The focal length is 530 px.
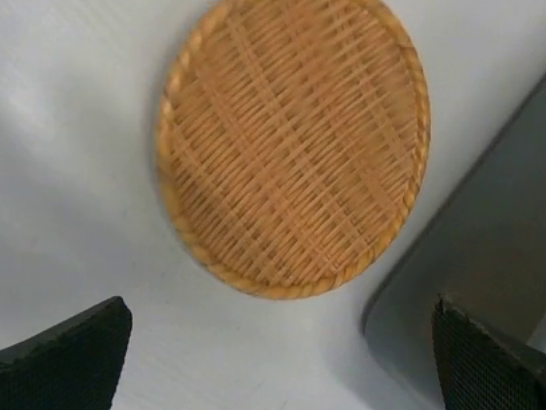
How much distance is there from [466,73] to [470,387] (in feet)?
1.028

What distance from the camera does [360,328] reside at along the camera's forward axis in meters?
0.370

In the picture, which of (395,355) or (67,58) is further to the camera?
(395,355)

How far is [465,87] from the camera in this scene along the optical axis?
0.378 meters

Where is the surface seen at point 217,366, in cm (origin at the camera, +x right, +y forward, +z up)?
(-3.4, 31.5, -9.8)

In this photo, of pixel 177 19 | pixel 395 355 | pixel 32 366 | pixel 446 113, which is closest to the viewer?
pixel 32 366

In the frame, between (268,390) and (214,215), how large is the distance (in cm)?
13.5

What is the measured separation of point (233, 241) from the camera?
0.285 metres

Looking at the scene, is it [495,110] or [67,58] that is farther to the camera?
[495,110]

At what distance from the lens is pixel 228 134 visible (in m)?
0.277

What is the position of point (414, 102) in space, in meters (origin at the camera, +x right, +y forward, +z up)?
(0.089, 0.331, 0.064)

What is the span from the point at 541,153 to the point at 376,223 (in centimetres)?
12.3

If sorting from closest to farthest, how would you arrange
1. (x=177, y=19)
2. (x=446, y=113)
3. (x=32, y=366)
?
1. (x=32, y=366)
2. (x=177, y=19)
3. (x=446, y=113)

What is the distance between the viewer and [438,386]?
11.24 inches

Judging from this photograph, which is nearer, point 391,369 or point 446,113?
point 391,369

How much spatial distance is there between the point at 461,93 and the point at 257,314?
21.3cm

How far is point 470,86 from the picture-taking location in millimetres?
380

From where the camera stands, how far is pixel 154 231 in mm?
278

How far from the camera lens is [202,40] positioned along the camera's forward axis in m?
0.260

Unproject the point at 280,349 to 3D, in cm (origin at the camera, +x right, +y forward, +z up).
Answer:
(0.5, 33.7, -9.4)

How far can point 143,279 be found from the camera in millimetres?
280

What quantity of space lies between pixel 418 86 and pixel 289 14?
9.7 cm

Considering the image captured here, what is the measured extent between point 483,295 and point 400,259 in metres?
0.090
